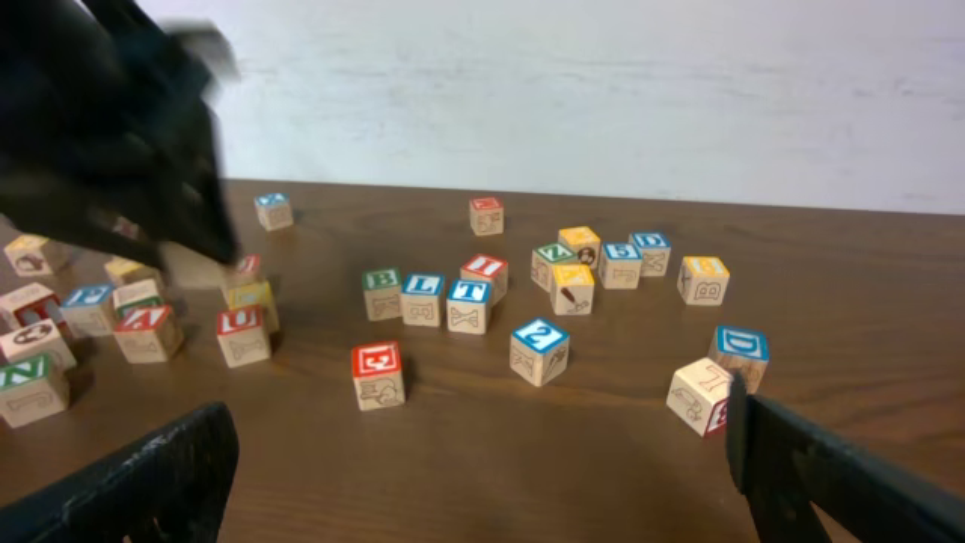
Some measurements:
Quick one: lateral offset from the jaws to the yellow-faced cube located at (701, 279) in mm? Just the number. Use signs: + is right. 182
What's the range from the camera to the red-lettered cube located at (243, 334) in mm? Just the number. 340
Which way must you shift to be aligned with the red-lettered cube located at (243, 334): left or right? left
What advance is still needed to bring the fingertips level with the yellow-faced cube located at (701, 279) in mm? Just the number. 292
